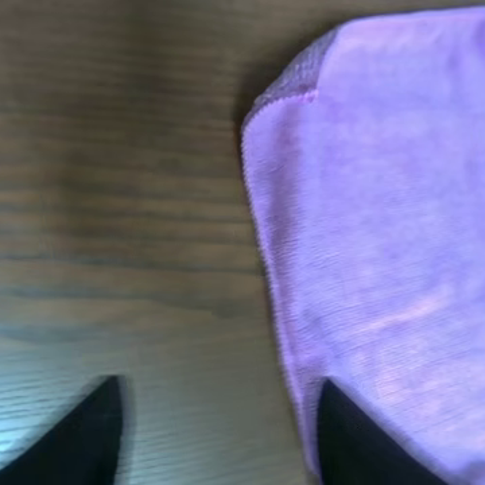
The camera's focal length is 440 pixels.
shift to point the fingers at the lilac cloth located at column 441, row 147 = 13.8 cm to the right / 0.9 cm up.
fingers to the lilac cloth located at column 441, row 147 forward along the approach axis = 19.3 cm.
